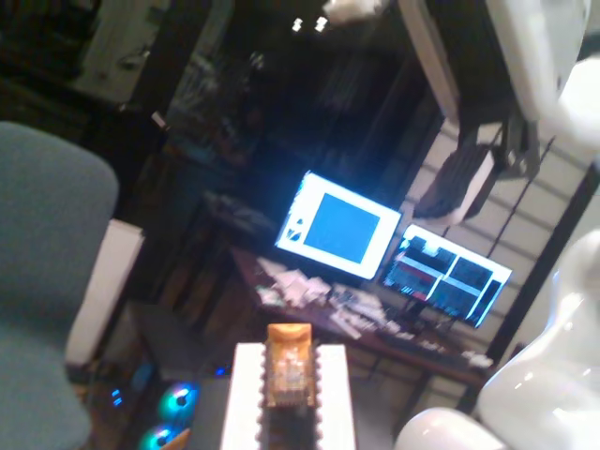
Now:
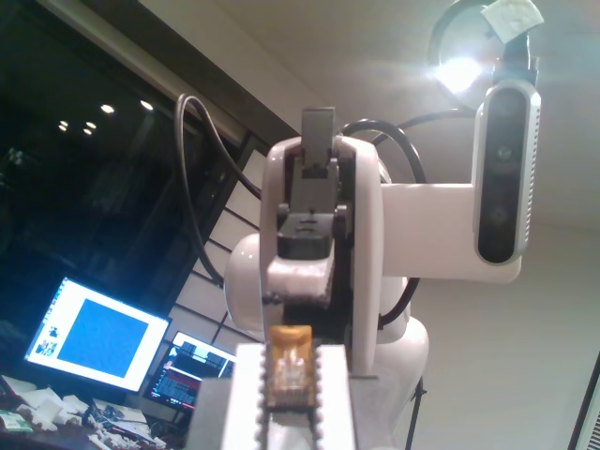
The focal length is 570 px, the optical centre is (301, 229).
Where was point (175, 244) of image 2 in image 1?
[405, 138]
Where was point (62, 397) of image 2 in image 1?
[309, 279]
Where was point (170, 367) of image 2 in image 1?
[400, 259]
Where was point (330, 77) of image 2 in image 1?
out of view
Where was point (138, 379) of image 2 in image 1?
[372, 267]
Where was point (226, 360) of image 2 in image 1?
[456, 256]
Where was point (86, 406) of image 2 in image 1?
[329, 288]
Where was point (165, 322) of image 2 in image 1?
[397, 216]
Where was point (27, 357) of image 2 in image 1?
[277, 244]
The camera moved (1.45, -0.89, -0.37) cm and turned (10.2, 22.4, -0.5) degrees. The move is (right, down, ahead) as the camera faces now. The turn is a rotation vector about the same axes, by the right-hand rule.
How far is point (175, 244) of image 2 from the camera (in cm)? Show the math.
Same point in image 1: (405, 138)
Lens distortion: small
With the camera's turn undone = (405, 138) rotated by (-10.2, -22.4, 0.5) degrees = (179, 241)
Shift in x = 179 - 175 = 4 px, too small to triangulate
Depth by eye ≈ 277.6 cm
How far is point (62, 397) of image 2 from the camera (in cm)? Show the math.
Same point in image 1: (309, 279)
Lens distortion: small
With the camera's turn undone = (309, 279) rotated by (-10.2, -22.4, 0.5) degrees = (70, 392)
Shift in x = 70 - 62 = 8 px, too small to triangulate
Depth by eye ≈ 201.6 cm
